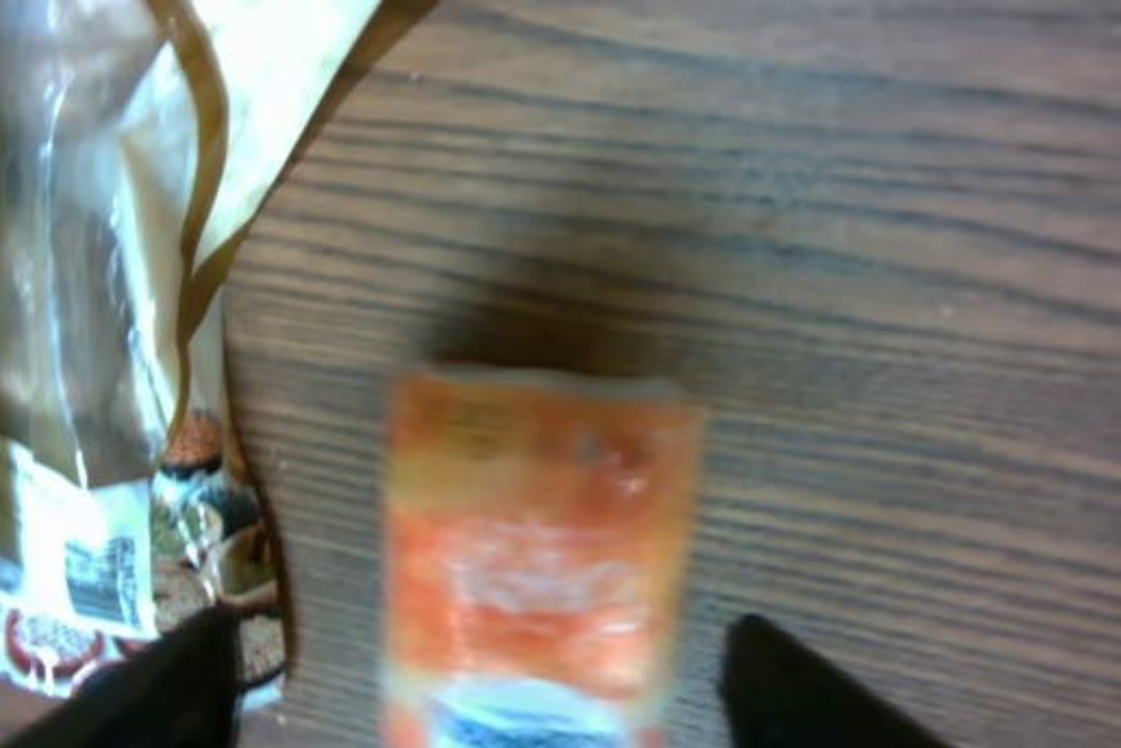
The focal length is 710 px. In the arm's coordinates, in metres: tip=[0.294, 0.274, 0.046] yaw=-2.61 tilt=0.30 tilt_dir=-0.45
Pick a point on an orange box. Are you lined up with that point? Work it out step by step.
Orange box: pixel (542, 492)
Where the gripper would land: (518, 555)
Error right in the image ≈ 0.003 m
Error up in the image ≈ 0.012 m
Image right, in the arm's axes = (cos(yaw), sin(yaw)) = (cos(-2.61), sin(-2.61)) = (-0.862, -0.507)
Image up, in the arm's axes = (-sin(yaw), cos(yaw)) = (0.507, -0.862)
Move = error right × image right + error up × image up = 0.003 × (-0.862, -0.507) + 0.012 × (0.507, -0.862) = (0.003, -0.012) m
Goal = tip + move = (0.294, 0.274) + (0.003, -0.012) = (0.297, 0.262) m
Distance to move = √(0.003² + (-0.012)²) = 0.012 m
Lined up (within 0.02 m)? 0.012 < 0.02, so yes
